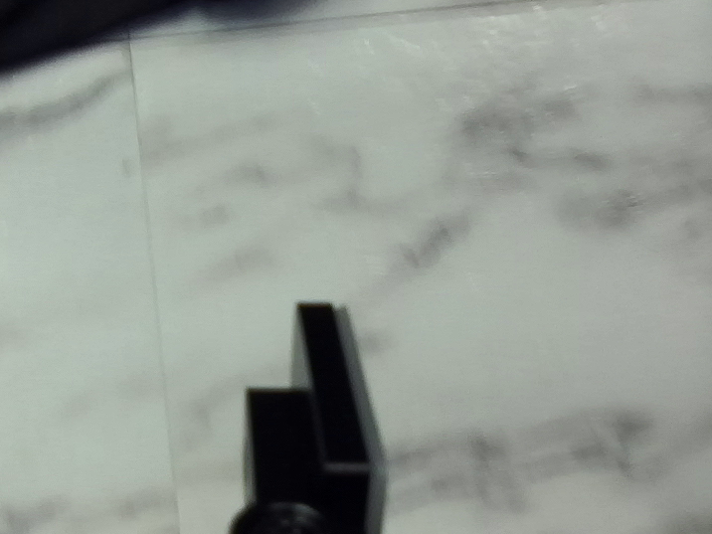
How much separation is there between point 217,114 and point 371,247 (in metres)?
0.084

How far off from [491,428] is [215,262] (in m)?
0.138

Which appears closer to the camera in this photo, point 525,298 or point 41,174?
point 41,174

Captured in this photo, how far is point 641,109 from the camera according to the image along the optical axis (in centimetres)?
45.4

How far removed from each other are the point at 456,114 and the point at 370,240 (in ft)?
0.202

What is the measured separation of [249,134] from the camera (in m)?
0.433

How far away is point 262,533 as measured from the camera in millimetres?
104

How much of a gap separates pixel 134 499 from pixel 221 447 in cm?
4.4

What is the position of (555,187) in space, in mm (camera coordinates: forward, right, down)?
(452, 80, -32)

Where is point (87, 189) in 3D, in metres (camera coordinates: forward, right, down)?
(0.426, -0.112, -0.032)

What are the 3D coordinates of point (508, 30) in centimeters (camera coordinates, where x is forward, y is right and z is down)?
(44.4, 5.9, -9.5)

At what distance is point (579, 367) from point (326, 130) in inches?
5.76

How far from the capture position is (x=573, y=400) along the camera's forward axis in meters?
0.462

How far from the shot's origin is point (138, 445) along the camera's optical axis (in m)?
0.438

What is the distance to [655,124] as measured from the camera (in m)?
0.456

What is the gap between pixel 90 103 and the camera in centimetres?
42.3

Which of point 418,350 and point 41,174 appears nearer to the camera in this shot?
point 41,174

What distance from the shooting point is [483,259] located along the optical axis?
0.451 metres

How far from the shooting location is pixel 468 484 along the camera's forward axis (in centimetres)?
45.9

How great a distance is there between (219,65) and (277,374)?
13.1cm

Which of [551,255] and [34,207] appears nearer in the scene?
[34,207]
